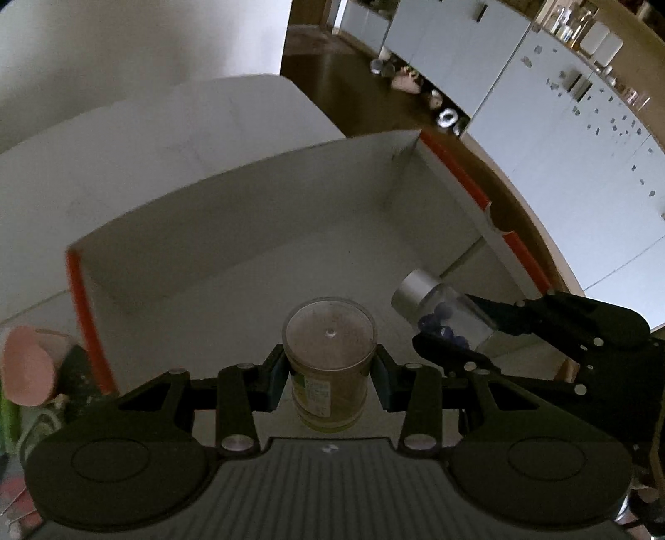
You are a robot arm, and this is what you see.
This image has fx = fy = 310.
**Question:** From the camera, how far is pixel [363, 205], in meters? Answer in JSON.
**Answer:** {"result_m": 0.283}

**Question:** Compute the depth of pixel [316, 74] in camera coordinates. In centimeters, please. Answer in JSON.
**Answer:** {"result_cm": 180.2}

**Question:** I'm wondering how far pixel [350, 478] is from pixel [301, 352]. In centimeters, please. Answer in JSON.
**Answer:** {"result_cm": 6.8}

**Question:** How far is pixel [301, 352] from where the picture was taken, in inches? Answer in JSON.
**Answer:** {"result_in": 4.6}

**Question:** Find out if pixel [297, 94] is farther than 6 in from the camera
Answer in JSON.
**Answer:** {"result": true}

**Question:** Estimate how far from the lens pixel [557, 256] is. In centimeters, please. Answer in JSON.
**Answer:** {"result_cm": 147.9}

